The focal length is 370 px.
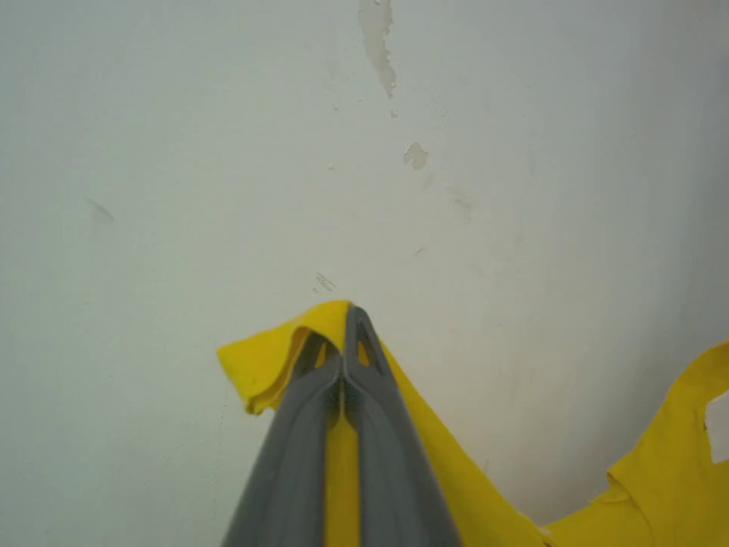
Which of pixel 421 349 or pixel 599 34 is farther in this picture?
pixel 599 34

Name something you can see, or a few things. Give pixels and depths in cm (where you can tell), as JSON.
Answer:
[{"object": "wall", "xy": [395, 76], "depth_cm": 27.7}, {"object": "garment", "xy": [265, 365]}]

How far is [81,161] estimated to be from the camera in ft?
0.649

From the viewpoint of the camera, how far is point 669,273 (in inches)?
13.39

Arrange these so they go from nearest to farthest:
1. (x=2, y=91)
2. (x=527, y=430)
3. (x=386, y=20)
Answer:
(x=2, y=91)
(x=386, y=20)
(x=527, y=430)

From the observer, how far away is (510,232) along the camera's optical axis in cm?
28.3

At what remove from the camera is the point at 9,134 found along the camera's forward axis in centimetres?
19.2

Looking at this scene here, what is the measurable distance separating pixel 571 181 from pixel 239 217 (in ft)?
0.838

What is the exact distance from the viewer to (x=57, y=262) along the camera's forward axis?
193 millimetres

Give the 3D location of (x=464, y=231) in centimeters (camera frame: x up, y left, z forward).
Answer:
(3.0, -7.1, 27.0)

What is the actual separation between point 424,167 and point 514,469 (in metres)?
0.248

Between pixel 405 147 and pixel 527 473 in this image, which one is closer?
pixel 405 147

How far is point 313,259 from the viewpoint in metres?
0.237

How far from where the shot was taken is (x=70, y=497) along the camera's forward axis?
208 millimetres

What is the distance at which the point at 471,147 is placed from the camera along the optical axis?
282 millimetres

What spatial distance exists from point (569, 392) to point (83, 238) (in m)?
0.362

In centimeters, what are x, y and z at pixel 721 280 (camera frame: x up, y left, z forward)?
(-0.7, -35.1, 36.5)

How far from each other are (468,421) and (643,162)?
0.274 m
